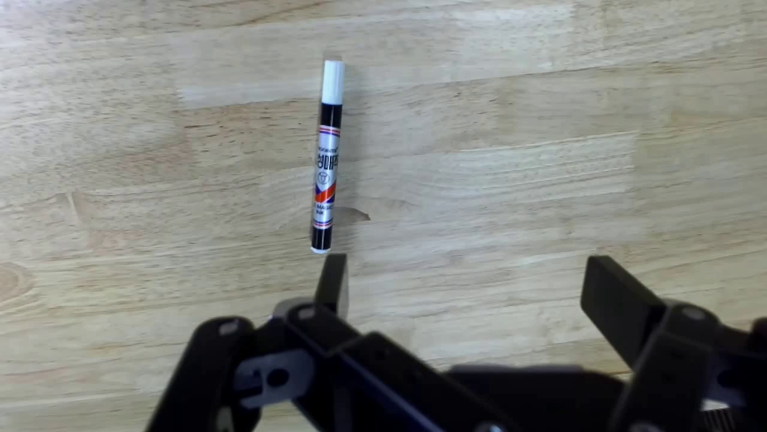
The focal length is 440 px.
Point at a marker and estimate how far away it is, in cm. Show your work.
Pixel: (326, 156)
Opposite edges: (319, 253), (334, 60)
Size in the image = √((334 - 319)² + (253 - 60)²) = 194 px
Physical size ≈ 14.6 cm
Distance from the camera = focal length × physical size / size in the image = 440 × 14.6 / 194 = 33.1 cm
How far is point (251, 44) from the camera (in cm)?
30.1
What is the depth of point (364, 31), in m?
0.304
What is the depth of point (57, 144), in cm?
31.7
